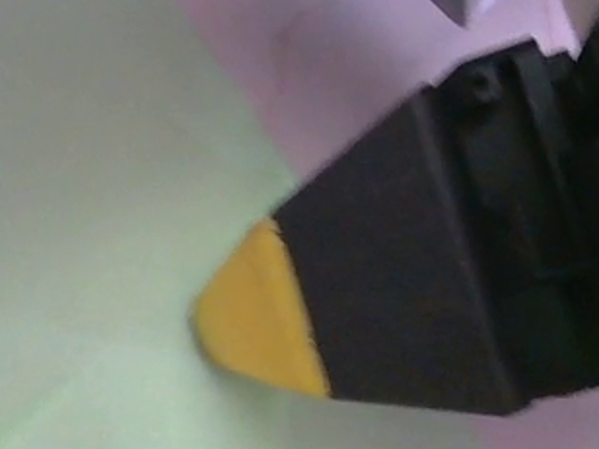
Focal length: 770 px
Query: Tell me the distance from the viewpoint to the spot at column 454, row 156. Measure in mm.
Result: 133 mm.
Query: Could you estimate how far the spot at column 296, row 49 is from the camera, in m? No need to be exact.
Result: 0.20 m.
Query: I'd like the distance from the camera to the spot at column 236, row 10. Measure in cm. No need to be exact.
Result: 19 cm.
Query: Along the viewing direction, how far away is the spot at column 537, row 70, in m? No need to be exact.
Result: 0.13 m.
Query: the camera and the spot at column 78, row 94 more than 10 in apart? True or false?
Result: False.
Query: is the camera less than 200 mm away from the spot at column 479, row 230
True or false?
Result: True.
